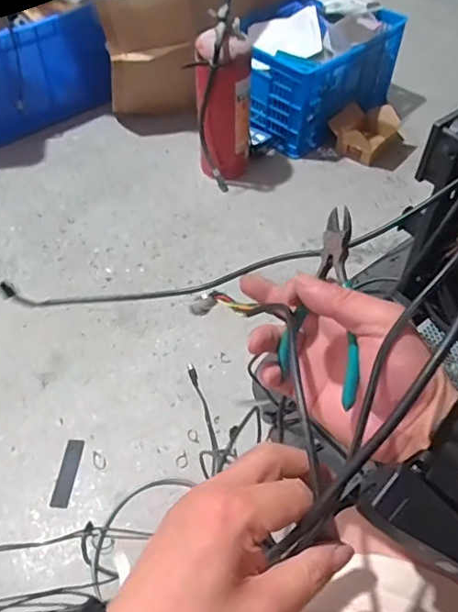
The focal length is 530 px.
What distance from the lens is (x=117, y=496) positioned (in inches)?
36.42

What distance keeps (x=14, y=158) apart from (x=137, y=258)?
548 mm

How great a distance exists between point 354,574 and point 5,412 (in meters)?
0.812

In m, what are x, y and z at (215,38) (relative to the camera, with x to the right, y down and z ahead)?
(-0.031, -0.592, 1.162)

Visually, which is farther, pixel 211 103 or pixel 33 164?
pixel 33 164

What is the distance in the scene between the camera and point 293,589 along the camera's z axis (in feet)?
0.916

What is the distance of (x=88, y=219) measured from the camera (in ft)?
4.445

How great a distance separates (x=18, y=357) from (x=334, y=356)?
895 mm

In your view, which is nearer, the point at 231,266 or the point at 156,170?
the point at 231,266

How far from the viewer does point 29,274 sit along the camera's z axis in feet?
4.056

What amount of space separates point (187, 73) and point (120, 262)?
2.016 feet

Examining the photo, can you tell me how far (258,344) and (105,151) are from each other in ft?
4.332

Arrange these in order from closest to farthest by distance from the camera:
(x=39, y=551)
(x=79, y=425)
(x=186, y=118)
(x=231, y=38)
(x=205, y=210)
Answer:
(x=39, y=551)
(x=79, y=425)
(x=231, y=38)
(x=205, y=210)
(x=186, y=118)

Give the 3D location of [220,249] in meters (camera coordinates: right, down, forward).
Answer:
(-0.020, -0.140, 1.295)

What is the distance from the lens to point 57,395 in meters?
1.050

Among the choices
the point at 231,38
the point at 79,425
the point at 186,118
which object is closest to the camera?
the point at 79,425

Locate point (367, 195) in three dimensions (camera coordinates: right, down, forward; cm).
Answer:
(36.2, -28.8, 137.8)

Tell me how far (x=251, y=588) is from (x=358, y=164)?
1.335m

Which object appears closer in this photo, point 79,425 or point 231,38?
point 79,425

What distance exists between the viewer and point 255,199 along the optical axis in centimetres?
138.6

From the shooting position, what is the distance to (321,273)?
37.7 centimetres

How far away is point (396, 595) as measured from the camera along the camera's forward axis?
0.375m

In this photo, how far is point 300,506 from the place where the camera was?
298 mm
